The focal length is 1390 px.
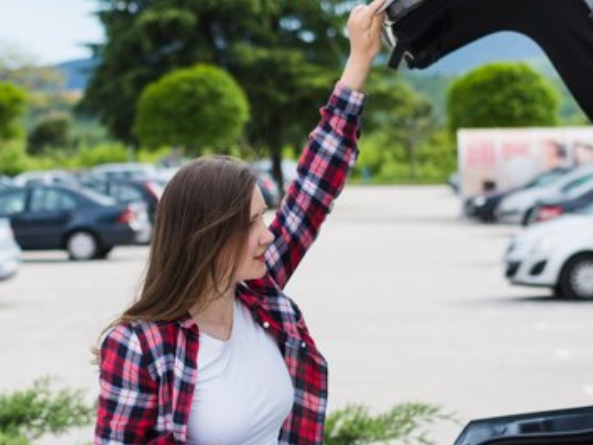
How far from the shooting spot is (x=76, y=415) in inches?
218

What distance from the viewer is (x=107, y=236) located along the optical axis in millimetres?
26067

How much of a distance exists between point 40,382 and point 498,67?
4924cm

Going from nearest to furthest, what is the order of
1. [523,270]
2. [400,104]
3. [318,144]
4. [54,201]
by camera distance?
[318,144], [523,270], [54,201], [400,104]

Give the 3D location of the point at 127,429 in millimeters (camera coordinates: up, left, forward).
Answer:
(-379, 309, 2565)

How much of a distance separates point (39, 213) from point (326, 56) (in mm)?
38558

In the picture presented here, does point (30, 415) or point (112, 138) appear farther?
point (112, 138)

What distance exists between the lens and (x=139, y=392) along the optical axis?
101 inches

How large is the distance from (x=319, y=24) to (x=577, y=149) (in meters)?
30.7

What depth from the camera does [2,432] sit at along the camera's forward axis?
5267mm

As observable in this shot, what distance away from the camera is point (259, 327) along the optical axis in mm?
2785

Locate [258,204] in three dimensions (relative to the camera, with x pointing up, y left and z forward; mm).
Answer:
(34, 74, 2684)

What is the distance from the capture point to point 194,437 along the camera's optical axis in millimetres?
2614

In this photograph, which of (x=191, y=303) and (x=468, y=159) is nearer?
(x=191, y=303)

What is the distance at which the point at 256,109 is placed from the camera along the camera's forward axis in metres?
62.2

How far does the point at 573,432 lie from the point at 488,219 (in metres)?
32.3

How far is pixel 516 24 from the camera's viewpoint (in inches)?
110

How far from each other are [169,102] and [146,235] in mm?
24396

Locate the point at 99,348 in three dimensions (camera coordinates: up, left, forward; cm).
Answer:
(-24, 37, 264)

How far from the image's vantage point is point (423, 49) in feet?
9.19

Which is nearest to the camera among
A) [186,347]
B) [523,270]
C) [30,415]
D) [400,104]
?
[186,347]

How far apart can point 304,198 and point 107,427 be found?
78 cm

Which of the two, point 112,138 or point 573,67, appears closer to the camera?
point 573,67
